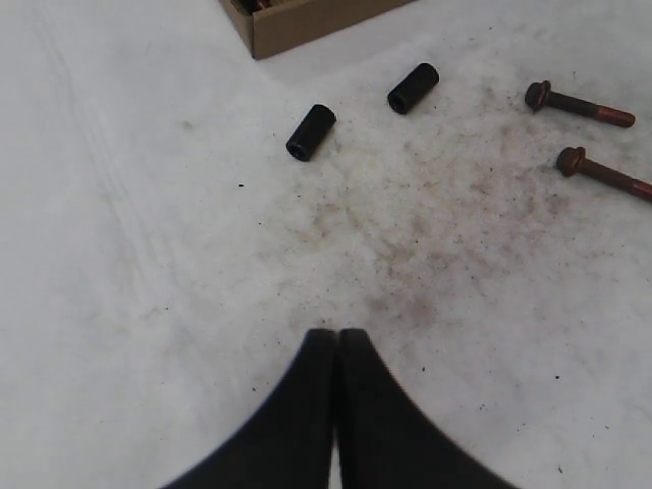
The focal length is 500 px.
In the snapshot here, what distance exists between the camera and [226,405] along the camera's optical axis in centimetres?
26.2

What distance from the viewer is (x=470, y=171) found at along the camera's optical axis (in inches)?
12.82

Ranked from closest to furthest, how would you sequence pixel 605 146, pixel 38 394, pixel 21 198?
pixel 38 394 < pixel 21 198 < pixel 605 146

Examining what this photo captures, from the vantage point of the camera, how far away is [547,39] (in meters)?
0.371

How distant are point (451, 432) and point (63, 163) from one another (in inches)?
10.60

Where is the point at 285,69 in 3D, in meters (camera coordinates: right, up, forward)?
(-0.028, 0.104, 0.343)

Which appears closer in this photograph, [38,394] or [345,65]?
[38,394]

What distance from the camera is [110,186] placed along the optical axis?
0.301 meters

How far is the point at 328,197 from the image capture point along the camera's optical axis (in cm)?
31.1

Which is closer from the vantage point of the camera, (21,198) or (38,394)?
(38,394)

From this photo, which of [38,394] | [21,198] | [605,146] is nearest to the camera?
[38,394]

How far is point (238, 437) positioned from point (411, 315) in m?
0.225

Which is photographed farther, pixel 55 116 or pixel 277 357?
pixel 55 116

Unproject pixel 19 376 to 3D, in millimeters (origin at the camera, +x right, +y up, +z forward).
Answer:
(-156, -78, 259)

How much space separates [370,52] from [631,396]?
0.266m

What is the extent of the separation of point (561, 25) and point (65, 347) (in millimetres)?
392

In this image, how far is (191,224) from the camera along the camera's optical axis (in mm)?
296

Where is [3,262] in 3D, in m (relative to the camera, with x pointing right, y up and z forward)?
(-0.177, -0.022, 0.279)

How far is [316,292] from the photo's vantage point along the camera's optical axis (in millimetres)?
287

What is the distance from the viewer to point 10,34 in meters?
0.335

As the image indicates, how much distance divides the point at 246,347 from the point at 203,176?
0.352 ft

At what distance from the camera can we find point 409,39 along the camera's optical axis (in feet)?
1.185

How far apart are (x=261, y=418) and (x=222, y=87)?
0.289 m
